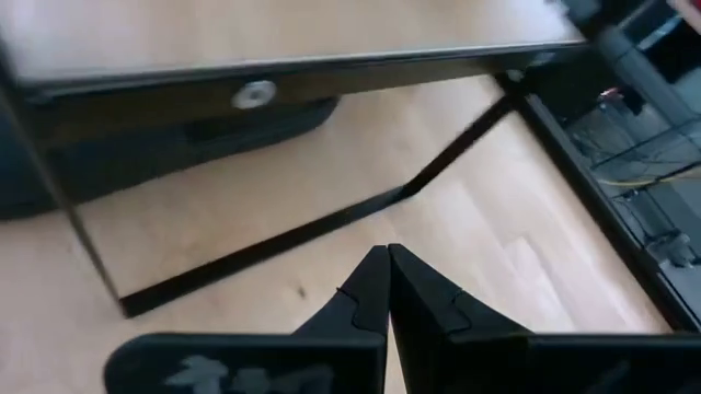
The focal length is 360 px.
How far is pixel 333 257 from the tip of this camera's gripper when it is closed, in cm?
11.7

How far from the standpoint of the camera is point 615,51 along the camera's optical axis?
235.7 cm

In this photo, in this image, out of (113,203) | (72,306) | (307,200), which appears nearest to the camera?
(72,306)

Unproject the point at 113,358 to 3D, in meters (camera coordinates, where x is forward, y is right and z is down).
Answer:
(0.035, -0.024, 0.016)

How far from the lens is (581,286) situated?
1.083 ft

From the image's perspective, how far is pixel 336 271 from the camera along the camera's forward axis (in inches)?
8.63

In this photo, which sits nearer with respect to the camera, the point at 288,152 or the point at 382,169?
the point at 288,152

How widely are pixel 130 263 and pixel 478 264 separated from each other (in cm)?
23.4

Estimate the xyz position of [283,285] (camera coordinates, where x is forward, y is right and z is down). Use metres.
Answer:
(0.200, -0.039, 0.050)

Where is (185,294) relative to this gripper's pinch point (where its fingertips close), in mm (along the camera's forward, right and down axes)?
(67, -94, 30)

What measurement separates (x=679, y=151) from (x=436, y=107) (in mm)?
2601

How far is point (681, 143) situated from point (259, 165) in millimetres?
2798

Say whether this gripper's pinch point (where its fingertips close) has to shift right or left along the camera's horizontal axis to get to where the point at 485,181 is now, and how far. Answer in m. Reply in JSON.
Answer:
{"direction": "right", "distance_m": 0.115}

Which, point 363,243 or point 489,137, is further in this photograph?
point 489,137

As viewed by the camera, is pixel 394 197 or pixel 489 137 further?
pixel 489 137

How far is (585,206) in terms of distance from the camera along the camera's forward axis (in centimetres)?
40.1

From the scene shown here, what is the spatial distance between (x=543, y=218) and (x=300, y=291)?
0.269m

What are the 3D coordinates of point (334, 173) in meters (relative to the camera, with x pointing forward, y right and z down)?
(0.253, -0.013, -0.017)

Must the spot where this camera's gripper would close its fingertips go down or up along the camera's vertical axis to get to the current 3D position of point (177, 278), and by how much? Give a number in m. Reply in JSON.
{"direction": "down", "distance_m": 0.022}

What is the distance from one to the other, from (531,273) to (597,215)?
0.161m

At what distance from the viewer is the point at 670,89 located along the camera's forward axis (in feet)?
7.030

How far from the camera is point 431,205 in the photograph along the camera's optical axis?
28.4cm

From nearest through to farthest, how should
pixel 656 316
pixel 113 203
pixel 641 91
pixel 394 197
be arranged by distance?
pixel 113 203 → pixel 394 197 → pixel 656 316 → pixel 641 91

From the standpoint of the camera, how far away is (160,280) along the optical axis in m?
0.174

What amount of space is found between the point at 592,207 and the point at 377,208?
0.292 meters

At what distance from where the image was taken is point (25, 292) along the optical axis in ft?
0.490

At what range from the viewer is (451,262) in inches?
10.50
